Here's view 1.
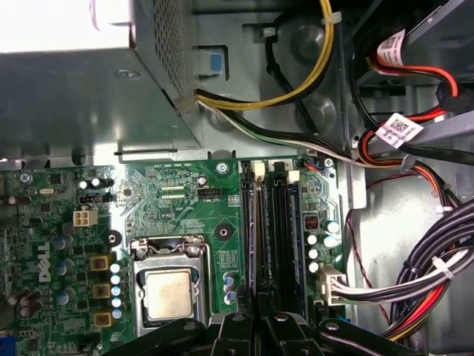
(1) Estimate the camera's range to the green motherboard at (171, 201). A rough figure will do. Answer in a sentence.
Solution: The depth is 0.20 m.
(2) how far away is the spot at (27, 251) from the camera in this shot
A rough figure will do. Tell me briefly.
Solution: Depth: 0.20 m.
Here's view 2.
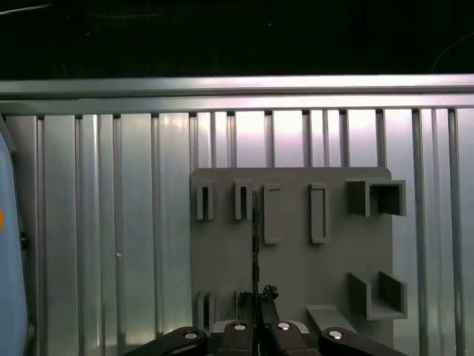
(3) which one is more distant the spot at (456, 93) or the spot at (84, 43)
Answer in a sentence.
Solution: The more distant is the spot at (84, 43).
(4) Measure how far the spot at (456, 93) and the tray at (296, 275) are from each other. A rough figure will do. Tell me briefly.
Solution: Roughly 0.26 m.
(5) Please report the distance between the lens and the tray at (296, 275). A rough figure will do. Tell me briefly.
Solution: Somewhere near 0.30 m.
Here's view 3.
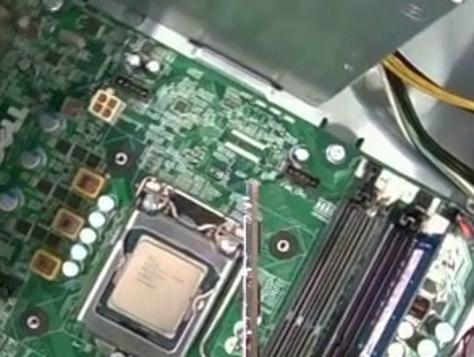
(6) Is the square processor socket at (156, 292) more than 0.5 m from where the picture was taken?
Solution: No
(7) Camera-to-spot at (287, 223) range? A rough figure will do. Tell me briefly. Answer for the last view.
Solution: Somewhere near 0.27 m.
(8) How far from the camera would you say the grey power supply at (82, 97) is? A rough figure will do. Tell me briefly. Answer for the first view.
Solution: Roughly 0.09 m from the viewpoint.
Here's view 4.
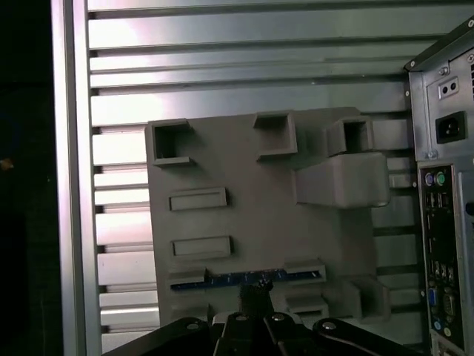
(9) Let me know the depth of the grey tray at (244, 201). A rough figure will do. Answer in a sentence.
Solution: The grey tray at (244, 201) sits about 0.29 m away.
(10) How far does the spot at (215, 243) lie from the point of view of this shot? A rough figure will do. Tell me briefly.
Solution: Somewhere near 0.28 m.
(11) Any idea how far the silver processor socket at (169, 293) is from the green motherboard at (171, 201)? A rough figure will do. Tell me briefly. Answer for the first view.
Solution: roughly 0.06 m
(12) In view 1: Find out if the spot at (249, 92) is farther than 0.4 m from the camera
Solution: No
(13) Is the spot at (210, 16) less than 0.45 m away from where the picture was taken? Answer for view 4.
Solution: Yes
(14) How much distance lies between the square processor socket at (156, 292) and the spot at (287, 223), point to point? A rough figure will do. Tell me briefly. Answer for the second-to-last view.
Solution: Roughly 0.06 m.
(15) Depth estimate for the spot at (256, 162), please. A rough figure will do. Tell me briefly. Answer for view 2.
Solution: 0.31 m, roughly.
